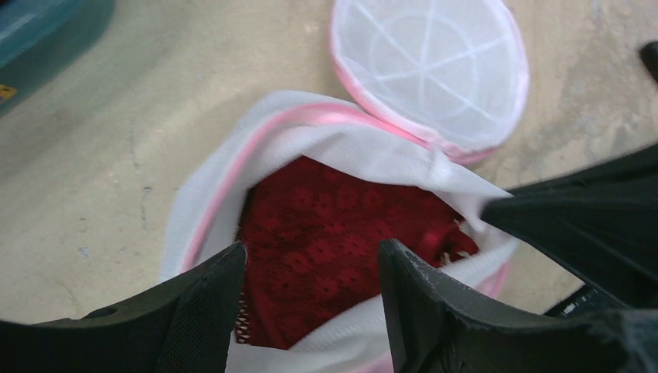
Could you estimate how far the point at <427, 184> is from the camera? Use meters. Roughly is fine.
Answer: 0.17 m.
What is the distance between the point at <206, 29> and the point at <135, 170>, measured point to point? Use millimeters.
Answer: 108 mm.
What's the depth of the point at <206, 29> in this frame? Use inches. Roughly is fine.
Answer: 9 in.
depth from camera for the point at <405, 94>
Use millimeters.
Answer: 252 mm.
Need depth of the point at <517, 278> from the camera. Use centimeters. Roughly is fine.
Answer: 28 cm.
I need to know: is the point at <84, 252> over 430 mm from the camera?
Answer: No.
